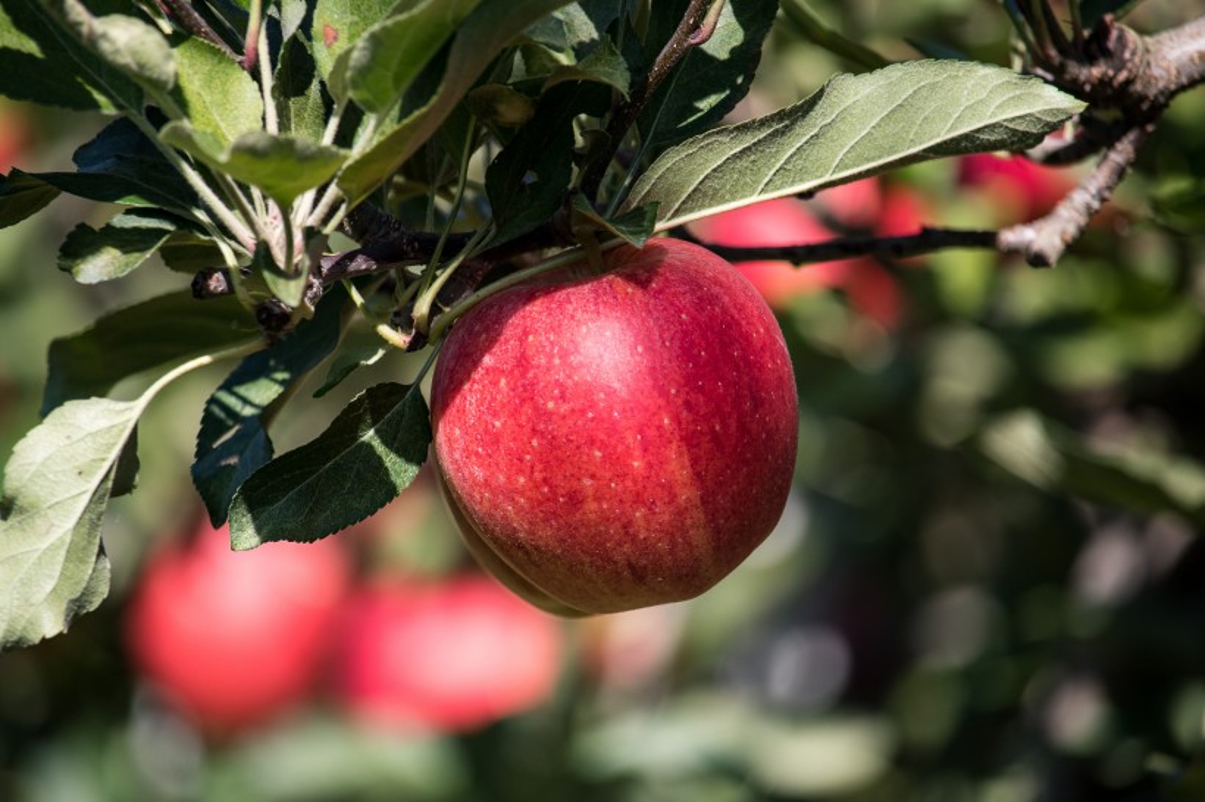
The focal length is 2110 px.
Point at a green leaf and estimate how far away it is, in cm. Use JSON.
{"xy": [854, 135], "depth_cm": 42.5}
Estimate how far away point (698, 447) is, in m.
0.43
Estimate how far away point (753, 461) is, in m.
0.44
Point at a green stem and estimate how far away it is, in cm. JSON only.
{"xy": [197, 184], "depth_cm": 41.7}
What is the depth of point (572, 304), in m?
0.43
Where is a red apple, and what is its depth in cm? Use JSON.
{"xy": [616, 428], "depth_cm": 42.7}
